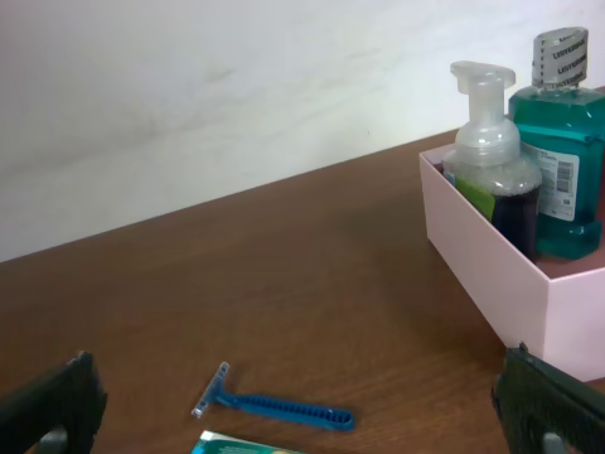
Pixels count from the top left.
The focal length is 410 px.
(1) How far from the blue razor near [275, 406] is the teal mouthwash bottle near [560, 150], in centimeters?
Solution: Straight line: 26.6 centimeters.
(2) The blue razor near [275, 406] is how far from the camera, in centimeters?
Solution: The blue razor near [275, 406] sits about 28.5 centimeters away.
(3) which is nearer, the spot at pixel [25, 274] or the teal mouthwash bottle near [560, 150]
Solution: The teal mouthwash bottle near [560, 150] is nearer the lens.
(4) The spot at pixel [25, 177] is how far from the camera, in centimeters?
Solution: Roughly 59.3 centimeters.
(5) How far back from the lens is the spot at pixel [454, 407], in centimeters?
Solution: 25.8 centimeters from the camera.
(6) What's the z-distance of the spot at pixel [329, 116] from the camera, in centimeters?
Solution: 59.8 centimeters or so.
